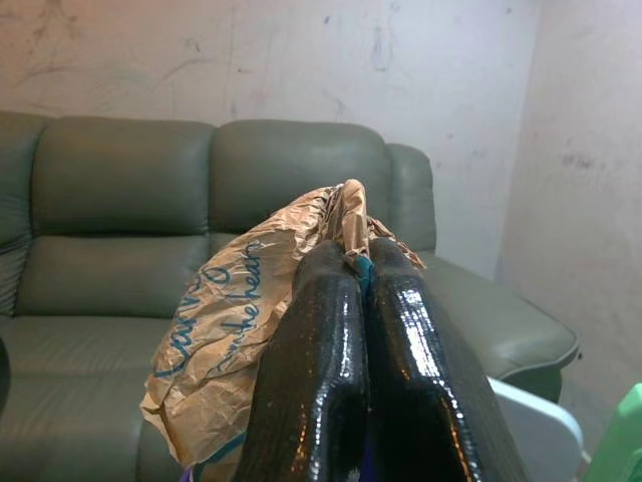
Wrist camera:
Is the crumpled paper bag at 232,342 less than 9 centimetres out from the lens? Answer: No.
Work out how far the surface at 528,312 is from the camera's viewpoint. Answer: 88.3 centimetres.
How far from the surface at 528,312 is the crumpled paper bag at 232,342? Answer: 92.0 centimetres.
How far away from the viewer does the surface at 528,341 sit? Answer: 83.4 centimetres.
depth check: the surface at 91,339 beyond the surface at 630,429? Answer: Yes.
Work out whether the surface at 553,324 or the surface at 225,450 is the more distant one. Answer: The surface at 553,324.
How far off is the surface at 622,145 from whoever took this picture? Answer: 101.5 centimetres.
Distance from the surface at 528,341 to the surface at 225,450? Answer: 88.6 centimetres.
